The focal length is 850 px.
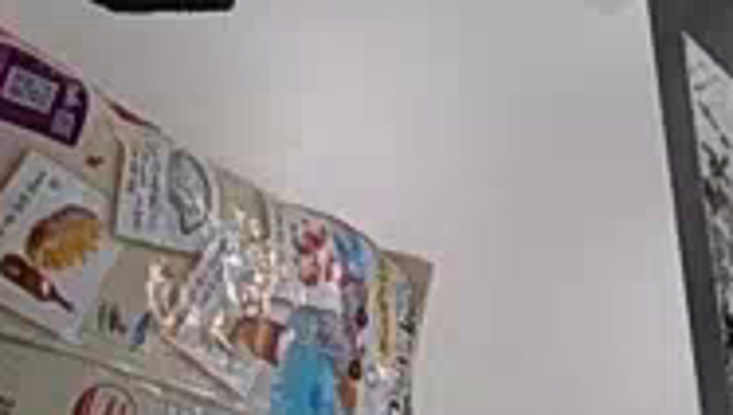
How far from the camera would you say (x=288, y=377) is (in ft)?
0.899

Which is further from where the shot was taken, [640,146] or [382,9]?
[640,146]

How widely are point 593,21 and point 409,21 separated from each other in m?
0.208

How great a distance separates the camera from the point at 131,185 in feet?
0.839

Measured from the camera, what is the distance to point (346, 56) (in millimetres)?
421

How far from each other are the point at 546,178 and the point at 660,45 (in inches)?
91.44

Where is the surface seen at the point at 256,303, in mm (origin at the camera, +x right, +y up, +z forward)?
(-32, -30, 273)

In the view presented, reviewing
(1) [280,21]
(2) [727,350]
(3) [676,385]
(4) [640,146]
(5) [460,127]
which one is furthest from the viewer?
(2) [727,350]

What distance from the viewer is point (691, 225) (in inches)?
93.81

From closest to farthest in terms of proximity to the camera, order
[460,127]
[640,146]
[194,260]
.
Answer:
[194,260]
[460,127]
[640,146]

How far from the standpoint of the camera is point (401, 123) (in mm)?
430

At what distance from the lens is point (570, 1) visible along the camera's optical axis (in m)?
0.594

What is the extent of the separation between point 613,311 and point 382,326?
24.2 cm

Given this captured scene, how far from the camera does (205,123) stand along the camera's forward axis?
0.353 metres

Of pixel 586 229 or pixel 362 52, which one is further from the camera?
pixel 586 229

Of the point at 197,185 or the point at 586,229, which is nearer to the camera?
the point at 197,185

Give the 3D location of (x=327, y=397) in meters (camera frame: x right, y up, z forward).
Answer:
(-0.012, -0.062, 0.282)

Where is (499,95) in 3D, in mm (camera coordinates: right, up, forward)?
(78, 65, 496)

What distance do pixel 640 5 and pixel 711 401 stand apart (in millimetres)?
1769

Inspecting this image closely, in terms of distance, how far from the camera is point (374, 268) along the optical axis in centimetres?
31.1

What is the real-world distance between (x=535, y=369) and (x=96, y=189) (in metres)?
0.258

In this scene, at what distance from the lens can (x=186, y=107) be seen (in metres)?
0.351

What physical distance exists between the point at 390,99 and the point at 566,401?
7.22 inches
